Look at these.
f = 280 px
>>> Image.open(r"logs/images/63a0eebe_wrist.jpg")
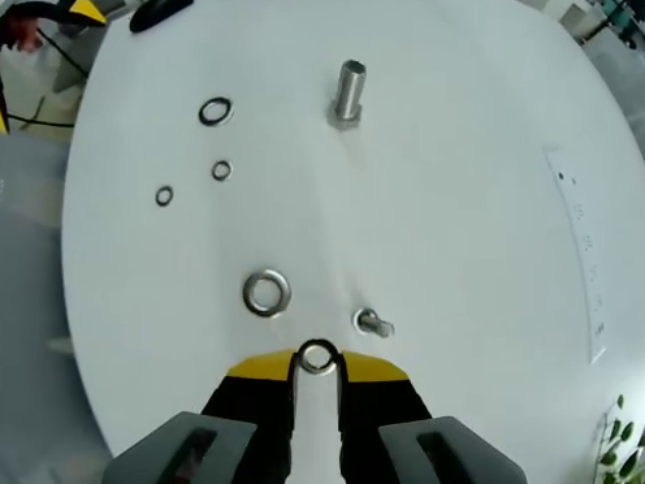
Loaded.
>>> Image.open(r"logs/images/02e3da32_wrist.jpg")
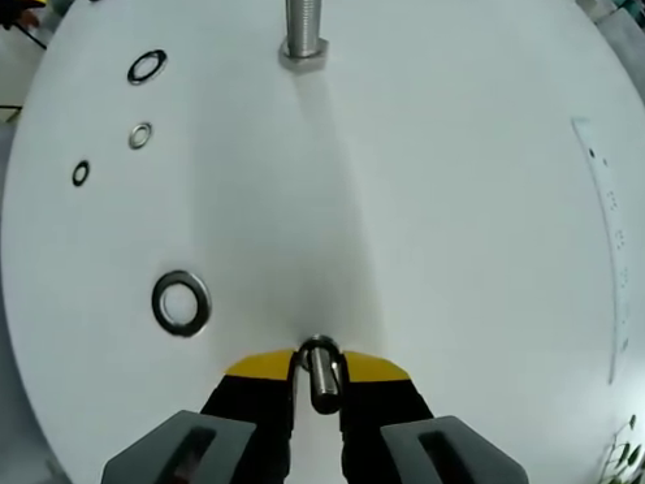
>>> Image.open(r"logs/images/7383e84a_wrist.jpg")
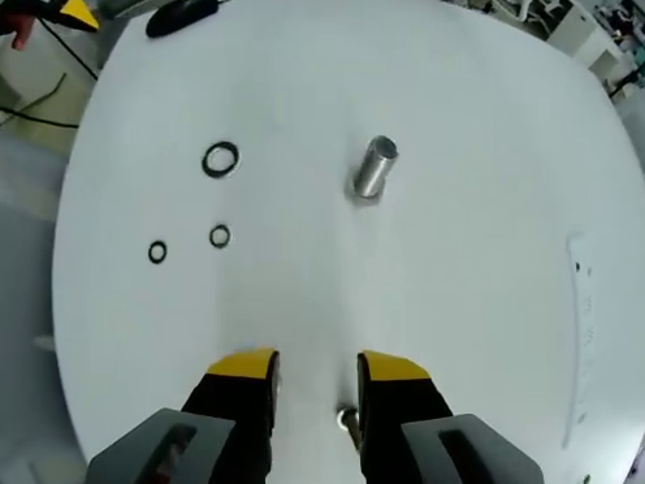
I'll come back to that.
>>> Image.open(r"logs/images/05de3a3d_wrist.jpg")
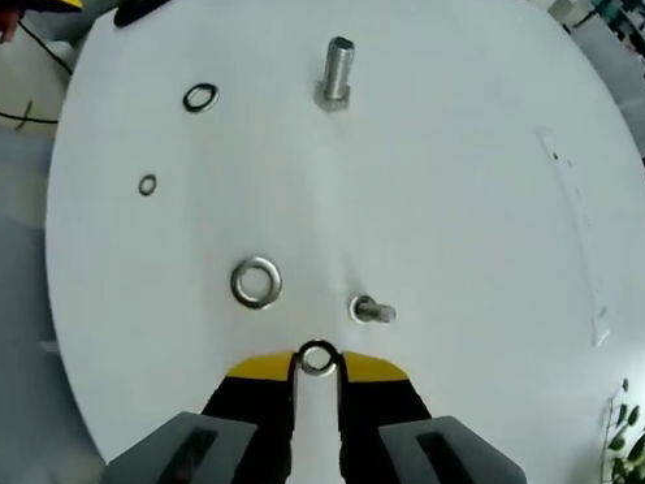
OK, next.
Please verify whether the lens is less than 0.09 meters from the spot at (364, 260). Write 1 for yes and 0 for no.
0

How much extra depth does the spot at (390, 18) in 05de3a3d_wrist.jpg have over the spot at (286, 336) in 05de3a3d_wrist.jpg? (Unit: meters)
0.075 meters.

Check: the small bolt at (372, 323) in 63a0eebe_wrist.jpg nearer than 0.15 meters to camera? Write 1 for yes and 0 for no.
0

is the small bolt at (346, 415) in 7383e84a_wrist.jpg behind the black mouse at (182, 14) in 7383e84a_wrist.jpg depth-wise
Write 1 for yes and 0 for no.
0

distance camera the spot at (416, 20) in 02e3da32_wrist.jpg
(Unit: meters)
0.167 meters.

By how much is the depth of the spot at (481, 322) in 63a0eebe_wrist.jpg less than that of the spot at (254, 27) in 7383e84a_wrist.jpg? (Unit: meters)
0.050 meters.

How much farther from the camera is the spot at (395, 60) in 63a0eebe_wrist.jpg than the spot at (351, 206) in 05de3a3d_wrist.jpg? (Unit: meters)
0.052 meters.

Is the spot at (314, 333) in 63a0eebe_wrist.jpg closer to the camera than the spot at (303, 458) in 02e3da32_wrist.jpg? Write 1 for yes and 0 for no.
0

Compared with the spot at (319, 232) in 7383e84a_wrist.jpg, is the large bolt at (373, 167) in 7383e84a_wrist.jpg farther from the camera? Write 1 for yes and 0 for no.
0

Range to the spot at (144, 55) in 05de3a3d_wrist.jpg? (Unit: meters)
0.216 meters.

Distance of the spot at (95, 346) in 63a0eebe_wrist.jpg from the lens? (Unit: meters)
0.176 meters.

